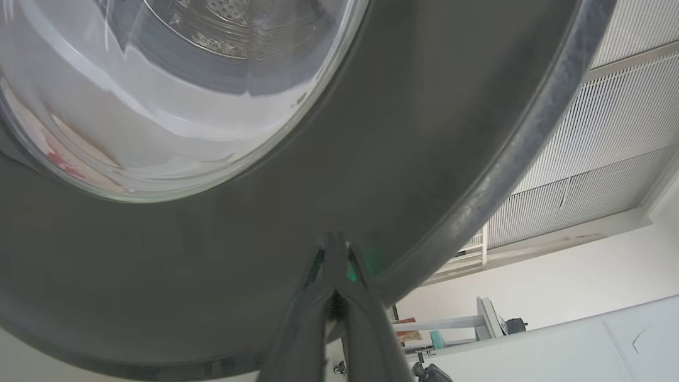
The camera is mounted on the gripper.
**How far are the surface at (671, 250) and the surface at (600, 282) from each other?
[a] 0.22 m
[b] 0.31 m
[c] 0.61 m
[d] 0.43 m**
c

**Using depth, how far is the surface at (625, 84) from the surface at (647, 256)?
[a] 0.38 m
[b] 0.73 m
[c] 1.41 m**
c

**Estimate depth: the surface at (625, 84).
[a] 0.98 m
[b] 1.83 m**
b

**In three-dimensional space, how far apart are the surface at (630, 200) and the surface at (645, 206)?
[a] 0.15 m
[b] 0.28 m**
a

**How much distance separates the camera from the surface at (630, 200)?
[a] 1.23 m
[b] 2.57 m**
b

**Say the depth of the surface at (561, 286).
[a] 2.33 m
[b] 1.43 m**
a

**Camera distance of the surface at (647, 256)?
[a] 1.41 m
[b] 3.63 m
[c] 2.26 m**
c

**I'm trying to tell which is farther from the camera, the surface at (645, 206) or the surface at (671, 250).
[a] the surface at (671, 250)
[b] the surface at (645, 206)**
b

